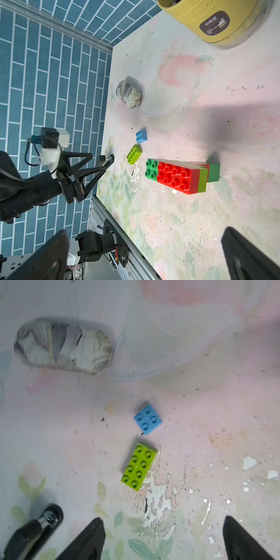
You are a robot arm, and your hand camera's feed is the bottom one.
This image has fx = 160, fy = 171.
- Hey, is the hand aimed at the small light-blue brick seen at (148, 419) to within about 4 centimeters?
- Yep
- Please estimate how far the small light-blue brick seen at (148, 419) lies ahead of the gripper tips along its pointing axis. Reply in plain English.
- Roughly 16.0 centimeters.
